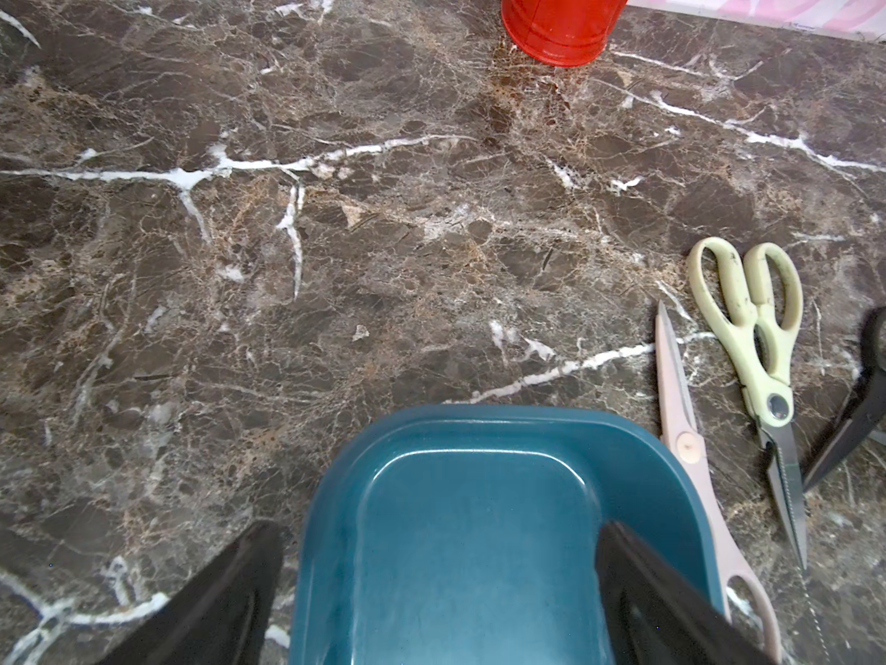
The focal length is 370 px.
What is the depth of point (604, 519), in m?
0.202
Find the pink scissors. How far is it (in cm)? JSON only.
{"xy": [683, 439], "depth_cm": 22.2}
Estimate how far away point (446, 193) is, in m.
0.254
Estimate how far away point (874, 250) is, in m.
0.293
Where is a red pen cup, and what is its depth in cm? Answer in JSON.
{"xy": [561, 31], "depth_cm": 27.4}
